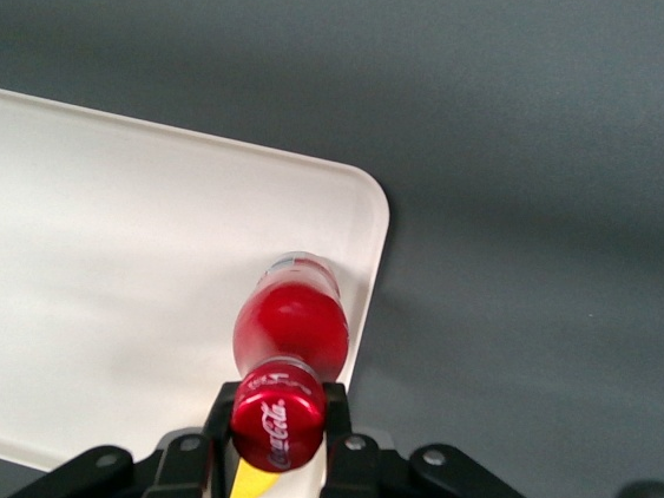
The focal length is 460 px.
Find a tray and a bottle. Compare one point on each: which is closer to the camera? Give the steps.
Tray: at (100, 244), depth ≈ 32.4 cm
Bottle: at (291, 327), depth ≈ 17.3 cm
Comparison: 17.3 < 32.4
Answer: bottle
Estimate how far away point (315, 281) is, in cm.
21.3
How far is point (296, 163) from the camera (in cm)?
31.1
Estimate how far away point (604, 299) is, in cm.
30.1
